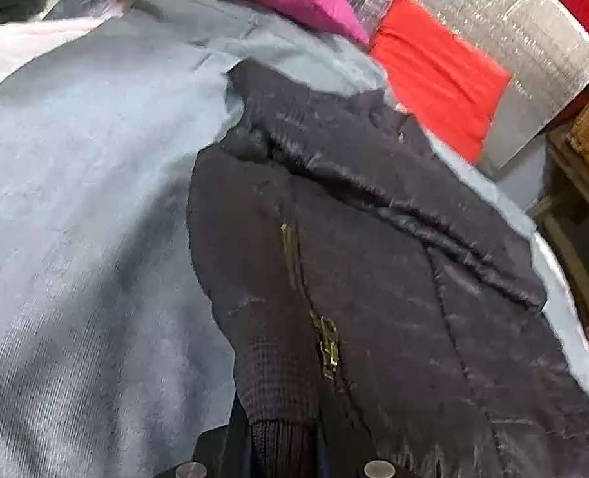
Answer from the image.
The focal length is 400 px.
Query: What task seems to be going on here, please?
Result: Folding a jacket
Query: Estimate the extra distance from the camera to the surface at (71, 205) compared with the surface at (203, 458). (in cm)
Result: 15.1
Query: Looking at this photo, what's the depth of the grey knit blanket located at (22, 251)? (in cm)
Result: 19.1
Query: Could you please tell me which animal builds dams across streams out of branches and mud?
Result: Beavers build dams from branches and mud.
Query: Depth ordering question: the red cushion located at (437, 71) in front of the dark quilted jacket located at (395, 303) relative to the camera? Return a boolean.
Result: false
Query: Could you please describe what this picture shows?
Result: A dark jacket with a brass-coloured zip lies partly folded on a grey fabric surface, with bright red and pink items behind it and a gripper at the bottom edge.
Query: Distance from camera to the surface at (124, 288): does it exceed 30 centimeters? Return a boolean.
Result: false
